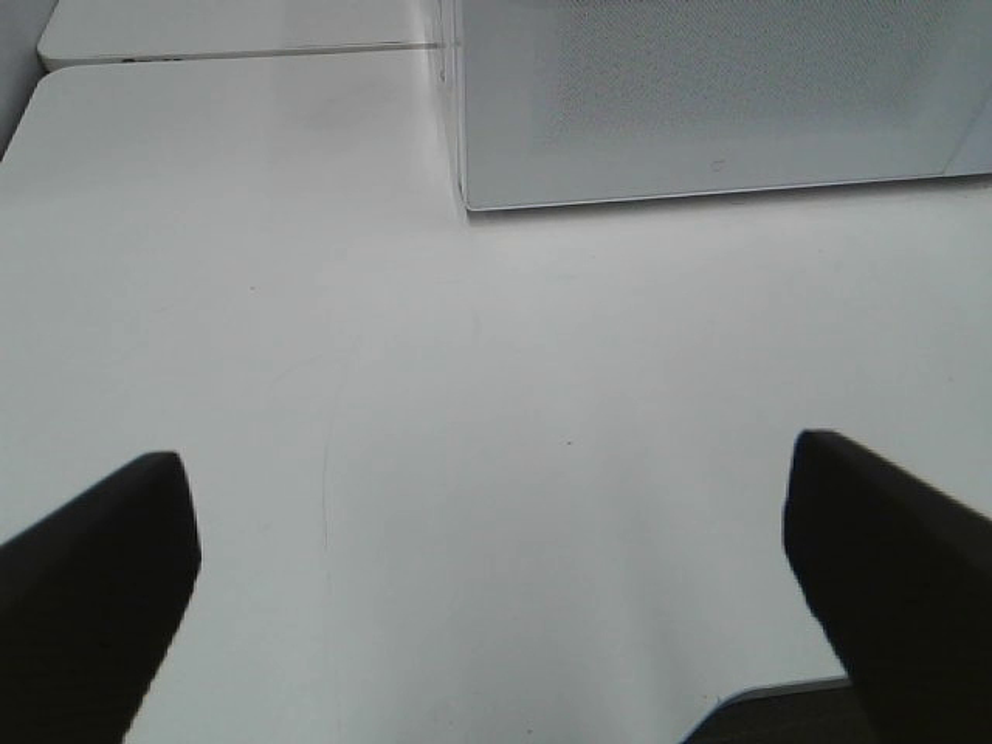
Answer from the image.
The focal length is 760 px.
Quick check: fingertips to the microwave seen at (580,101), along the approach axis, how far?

0.419 m.

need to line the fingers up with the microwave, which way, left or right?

Right.

